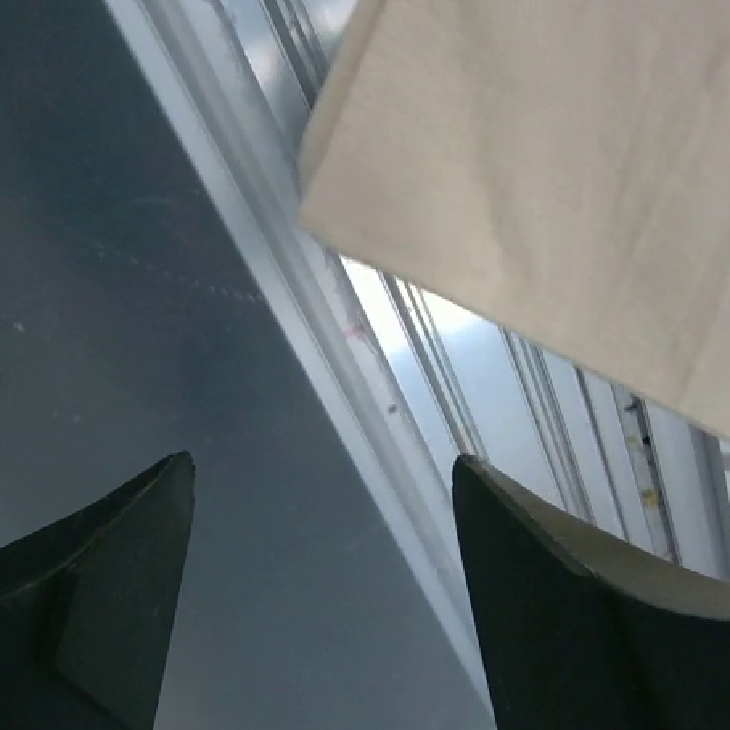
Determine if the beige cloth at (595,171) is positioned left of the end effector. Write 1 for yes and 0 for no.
0
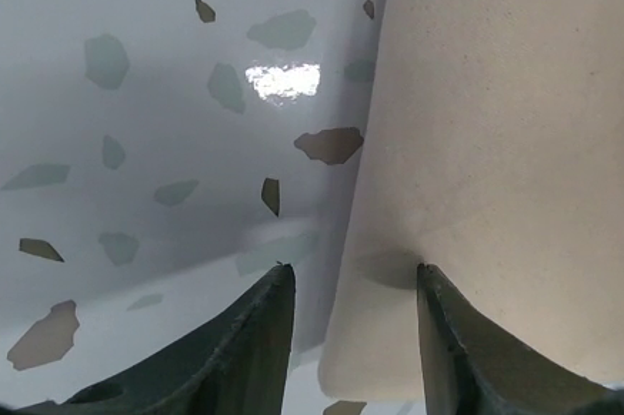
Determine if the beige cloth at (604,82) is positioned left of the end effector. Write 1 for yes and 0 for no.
0
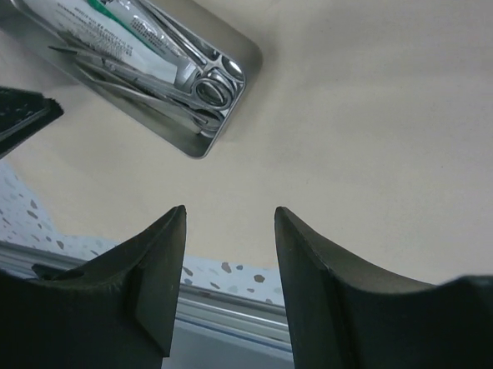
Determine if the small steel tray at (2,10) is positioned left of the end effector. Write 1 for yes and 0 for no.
1
